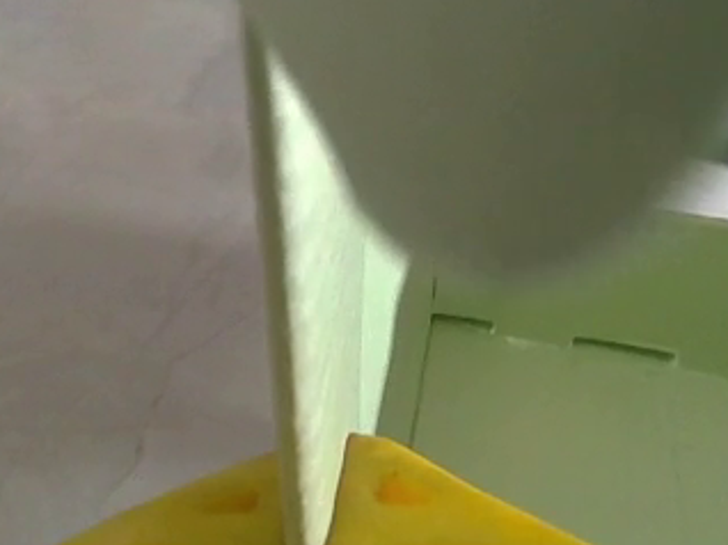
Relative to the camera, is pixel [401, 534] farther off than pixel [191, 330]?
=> nope
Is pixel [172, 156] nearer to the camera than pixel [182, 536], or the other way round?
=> pixel [182, 536]
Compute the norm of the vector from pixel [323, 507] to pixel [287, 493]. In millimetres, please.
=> 7
